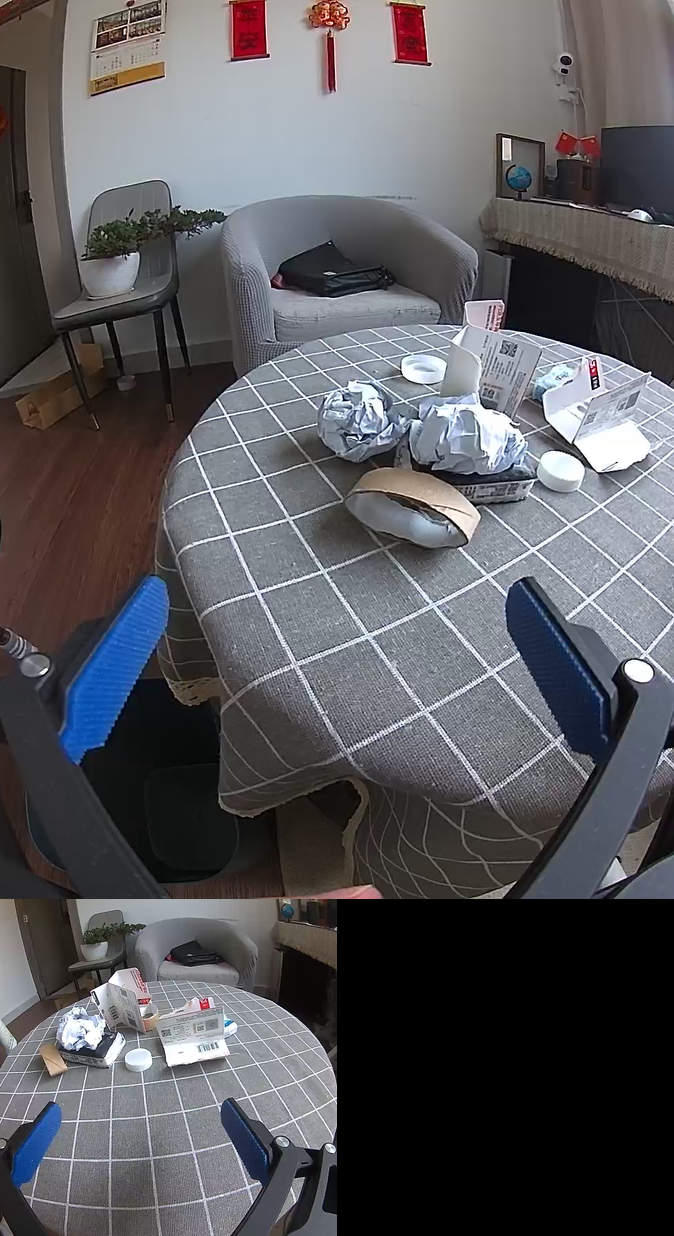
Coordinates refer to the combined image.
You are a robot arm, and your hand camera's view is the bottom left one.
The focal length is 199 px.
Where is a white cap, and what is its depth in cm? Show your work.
Pixel: (138, 1060)
Endpoints: (125, 1063), (151, 1057)
Size in the image = sqrt((151 - 125)^2 + (1063 - 1057)^2) = 27 px
Real size ≈ 3.0 cm
Distance from the camera = focal length * real size / size in the image = 199 * 3.0 / 27 = 22.1 cm
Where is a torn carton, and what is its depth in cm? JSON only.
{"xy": [192, 1032], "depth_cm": 21.6}
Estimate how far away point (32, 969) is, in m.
2.115
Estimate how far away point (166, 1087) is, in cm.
19.1
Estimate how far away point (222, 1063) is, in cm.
20.7
